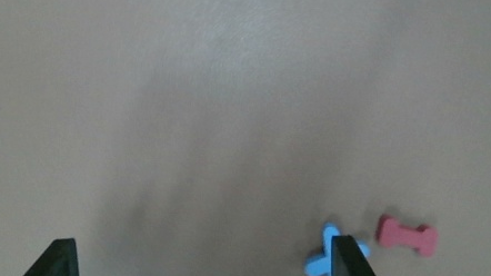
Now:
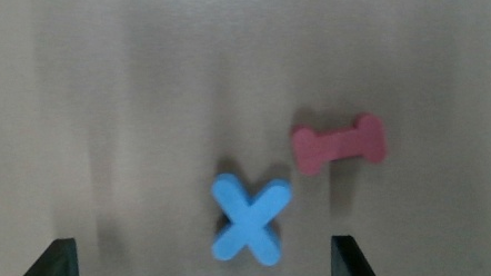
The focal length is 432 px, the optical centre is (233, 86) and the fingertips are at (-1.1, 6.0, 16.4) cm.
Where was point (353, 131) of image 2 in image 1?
[418, 233]
